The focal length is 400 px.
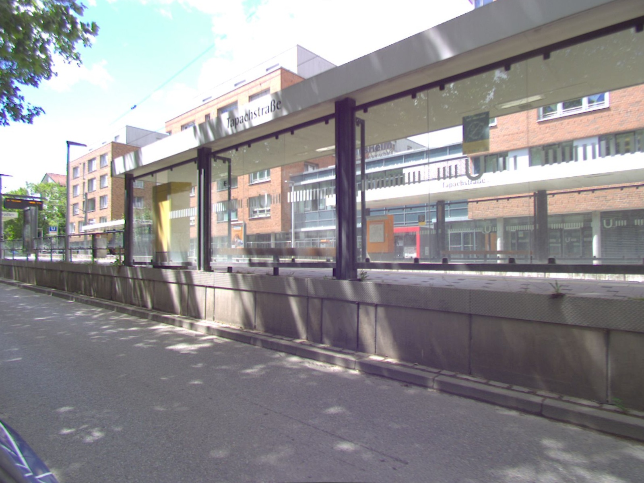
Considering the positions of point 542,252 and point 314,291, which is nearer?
point 542,252

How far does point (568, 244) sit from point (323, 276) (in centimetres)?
360

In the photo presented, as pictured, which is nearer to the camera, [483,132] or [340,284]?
[483,132]

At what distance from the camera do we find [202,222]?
7.72 metres

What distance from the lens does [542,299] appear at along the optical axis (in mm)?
3666

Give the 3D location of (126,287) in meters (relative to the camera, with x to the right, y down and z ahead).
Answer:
(-4.74, 1.08, 9.86)

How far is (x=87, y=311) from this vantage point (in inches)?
377

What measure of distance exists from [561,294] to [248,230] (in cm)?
482

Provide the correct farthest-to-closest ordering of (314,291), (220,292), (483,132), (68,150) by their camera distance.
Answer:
(68,150) → (220,292) → (314,291) → (483,132)

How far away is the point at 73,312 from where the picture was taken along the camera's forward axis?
31.1 feet

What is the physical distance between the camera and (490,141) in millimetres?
4203

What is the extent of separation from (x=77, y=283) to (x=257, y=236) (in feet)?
27.9

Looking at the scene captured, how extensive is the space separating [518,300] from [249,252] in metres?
4.47

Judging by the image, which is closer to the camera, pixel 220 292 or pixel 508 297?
pixel 508 297

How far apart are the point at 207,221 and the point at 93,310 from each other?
4.30 meters

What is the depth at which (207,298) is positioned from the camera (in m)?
7.45

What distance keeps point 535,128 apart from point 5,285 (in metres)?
20.6

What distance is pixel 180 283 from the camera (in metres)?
8.13

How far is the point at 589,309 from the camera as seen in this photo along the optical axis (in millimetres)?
3413

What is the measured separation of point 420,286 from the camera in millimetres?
4520

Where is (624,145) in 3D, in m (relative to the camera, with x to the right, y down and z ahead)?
(2.59, -0.80, 3.39)

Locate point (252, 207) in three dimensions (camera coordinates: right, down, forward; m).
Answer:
(-1.18, -0.56, 6.83)

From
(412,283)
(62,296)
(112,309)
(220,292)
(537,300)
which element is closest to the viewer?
(537,300)
